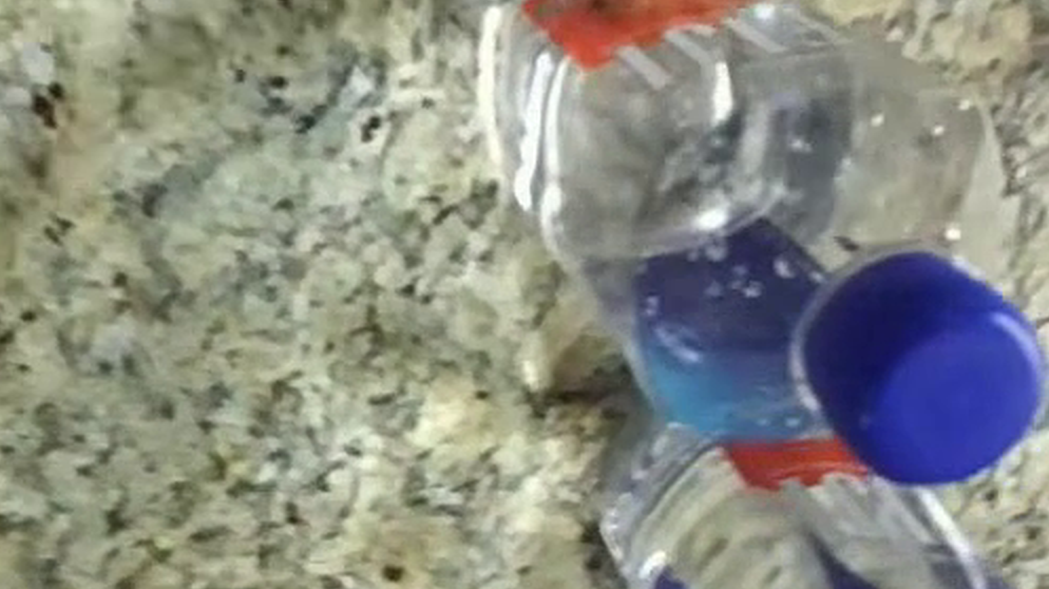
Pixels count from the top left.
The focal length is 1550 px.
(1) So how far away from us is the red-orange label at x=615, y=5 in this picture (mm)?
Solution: About 312 millimeters.
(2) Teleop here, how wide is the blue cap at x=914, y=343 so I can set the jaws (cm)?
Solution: Somewhere near 3.5 centimeters.
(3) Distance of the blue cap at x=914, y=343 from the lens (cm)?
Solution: Roughly 21.8 centimeters from the viewpoint.
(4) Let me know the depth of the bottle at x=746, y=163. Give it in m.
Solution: Somewhere near 0.273 meters.
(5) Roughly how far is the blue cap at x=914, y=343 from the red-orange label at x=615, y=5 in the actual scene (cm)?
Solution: Roughly 12.5 centimeters.
